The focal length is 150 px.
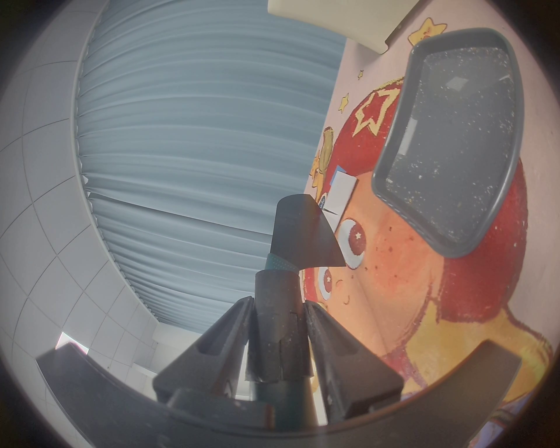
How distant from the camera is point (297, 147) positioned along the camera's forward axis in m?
0.821

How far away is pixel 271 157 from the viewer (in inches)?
33.64

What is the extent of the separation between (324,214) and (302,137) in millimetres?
752

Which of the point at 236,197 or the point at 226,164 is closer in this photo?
the point at 226,164

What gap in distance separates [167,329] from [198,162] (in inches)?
147.30

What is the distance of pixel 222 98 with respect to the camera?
0.651 meters

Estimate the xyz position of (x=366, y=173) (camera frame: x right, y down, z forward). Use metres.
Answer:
(0.103, -0.059, 0.160)

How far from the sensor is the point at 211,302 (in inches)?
68.55

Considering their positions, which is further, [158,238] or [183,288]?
[183,288]

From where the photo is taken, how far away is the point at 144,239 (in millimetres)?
1187

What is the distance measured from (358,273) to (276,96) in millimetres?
900

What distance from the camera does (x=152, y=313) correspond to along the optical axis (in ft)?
7.521

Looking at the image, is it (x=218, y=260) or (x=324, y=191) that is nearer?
(x=324, y=191)

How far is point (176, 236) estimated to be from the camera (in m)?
1.149

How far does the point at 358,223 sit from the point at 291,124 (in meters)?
0.803

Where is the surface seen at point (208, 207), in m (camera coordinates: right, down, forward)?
(-0.507, -0.115, 1.032)

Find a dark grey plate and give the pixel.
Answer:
[454,141]

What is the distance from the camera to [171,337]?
2369mm
